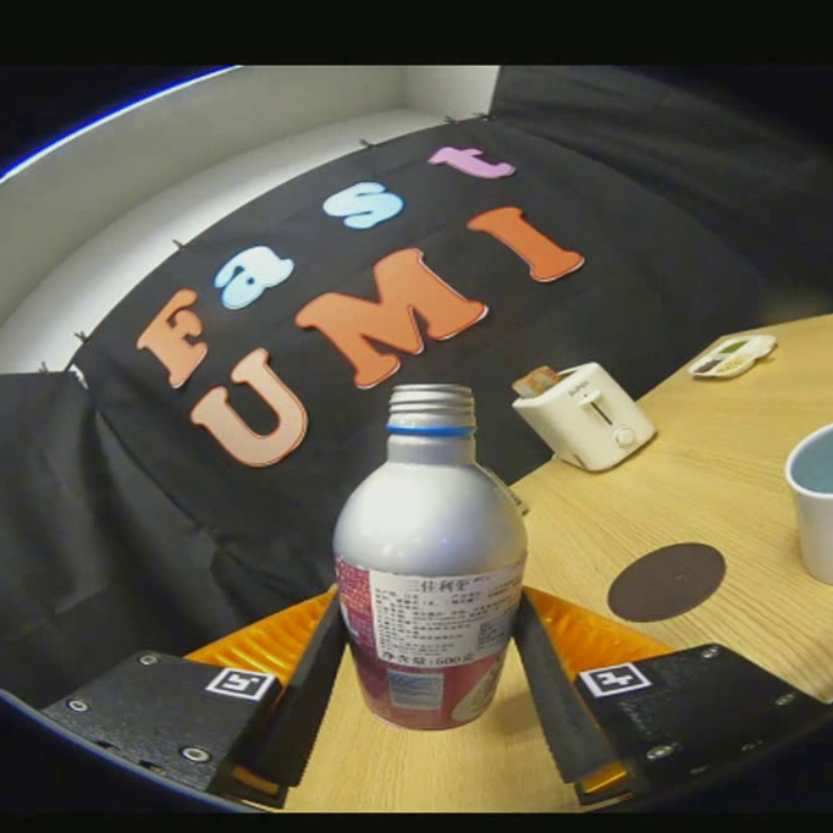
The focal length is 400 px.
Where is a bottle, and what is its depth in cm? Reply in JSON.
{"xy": [430, 562], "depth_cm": 10.3}
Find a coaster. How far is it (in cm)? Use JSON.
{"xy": [666, 582], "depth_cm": 23.7}
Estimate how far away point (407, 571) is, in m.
0.104
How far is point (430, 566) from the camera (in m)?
0.103
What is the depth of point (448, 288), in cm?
79.8
